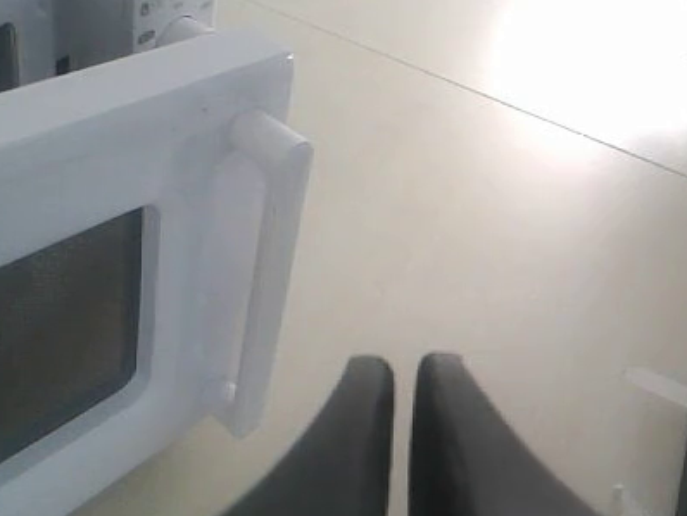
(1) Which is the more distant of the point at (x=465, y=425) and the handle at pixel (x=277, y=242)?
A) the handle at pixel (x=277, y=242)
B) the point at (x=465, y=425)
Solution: A
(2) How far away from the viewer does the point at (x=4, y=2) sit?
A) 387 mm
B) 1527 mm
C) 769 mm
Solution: A
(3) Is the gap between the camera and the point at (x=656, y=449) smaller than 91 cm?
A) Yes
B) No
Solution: A
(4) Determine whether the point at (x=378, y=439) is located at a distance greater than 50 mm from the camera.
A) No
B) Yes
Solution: B
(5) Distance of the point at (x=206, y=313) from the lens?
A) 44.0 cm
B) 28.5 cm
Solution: A
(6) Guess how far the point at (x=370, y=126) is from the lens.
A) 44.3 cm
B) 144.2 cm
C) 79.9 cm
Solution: C
